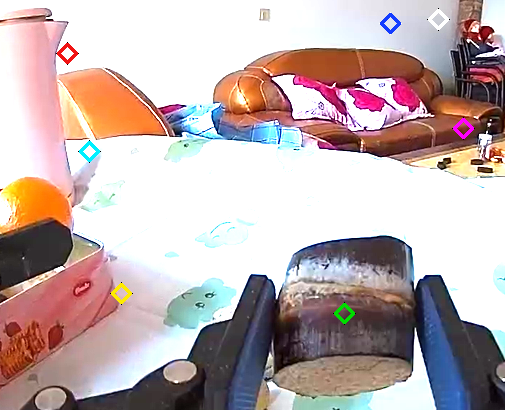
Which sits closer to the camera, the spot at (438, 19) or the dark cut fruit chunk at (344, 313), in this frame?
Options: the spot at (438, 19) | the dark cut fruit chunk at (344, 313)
the dark cut fruit chunk at (344, 313)
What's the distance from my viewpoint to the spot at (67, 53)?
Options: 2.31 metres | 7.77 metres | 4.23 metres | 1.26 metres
2.31 metres
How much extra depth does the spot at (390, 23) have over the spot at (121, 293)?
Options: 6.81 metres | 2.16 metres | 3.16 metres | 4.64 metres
3.16 metres
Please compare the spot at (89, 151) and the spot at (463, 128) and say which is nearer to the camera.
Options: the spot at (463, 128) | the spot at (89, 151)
the spot at (89, 151)
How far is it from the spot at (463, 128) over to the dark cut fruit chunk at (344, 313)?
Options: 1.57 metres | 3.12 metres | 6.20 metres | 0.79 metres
3.12 metres
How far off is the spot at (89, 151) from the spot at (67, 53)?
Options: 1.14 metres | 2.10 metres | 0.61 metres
2.10 metres
